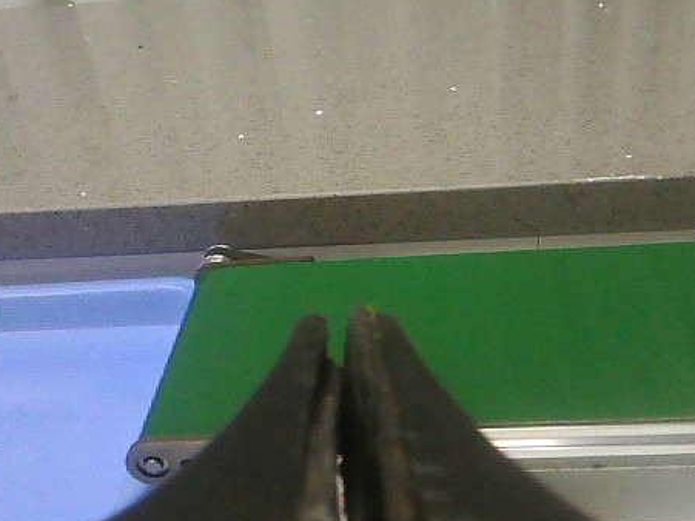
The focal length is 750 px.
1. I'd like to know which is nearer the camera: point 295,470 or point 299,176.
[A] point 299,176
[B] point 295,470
B
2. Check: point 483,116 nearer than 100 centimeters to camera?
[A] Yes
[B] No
A
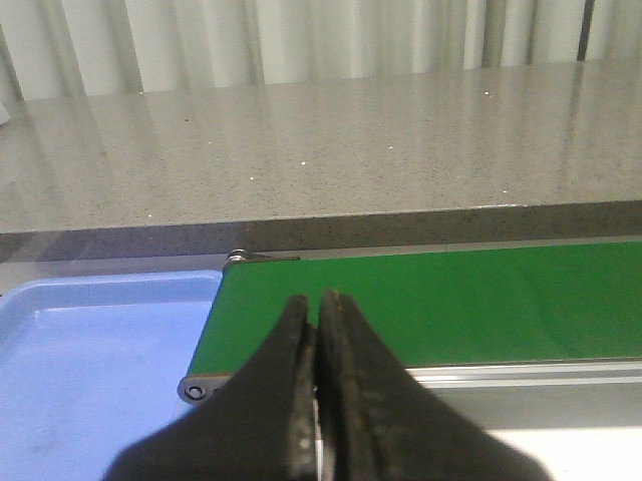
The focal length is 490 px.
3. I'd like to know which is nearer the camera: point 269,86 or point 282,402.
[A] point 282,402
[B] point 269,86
A
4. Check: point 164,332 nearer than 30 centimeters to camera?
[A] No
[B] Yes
A
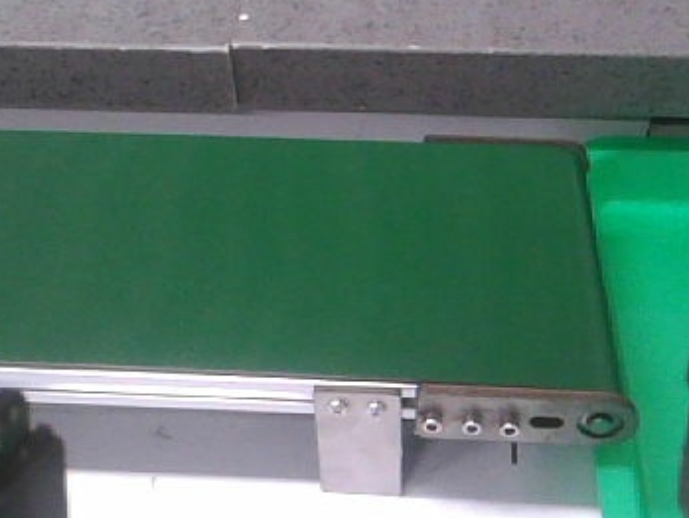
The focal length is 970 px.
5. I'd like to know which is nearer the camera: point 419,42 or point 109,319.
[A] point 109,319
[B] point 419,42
A
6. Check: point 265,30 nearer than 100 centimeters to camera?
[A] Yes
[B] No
A
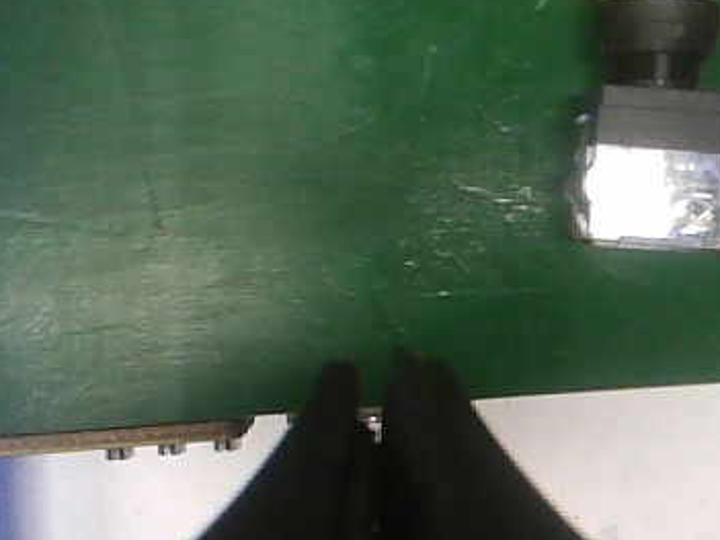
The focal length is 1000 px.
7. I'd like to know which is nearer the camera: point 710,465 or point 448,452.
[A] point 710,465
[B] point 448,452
B
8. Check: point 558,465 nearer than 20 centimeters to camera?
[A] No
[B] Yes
A
